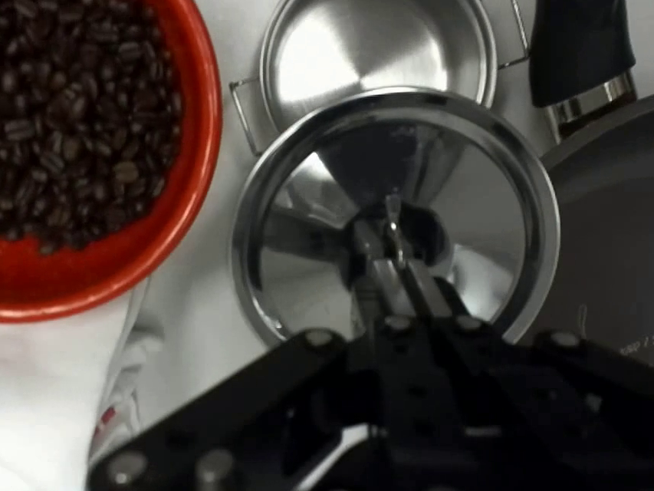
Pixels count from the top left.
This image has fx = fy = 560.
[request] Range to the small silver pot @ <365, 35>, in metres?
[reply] 0.260
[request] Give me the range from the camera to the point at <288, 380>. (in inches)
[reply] 4.2
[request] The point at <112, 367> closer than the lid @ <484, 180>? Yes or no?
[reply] no
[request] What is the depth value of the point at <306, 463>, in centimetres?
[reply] 11.8
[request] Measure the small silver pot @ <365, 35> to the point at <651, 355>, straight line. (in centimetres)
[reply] 23.1
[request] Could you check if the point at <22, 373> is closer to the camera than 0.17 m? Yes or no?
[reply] no
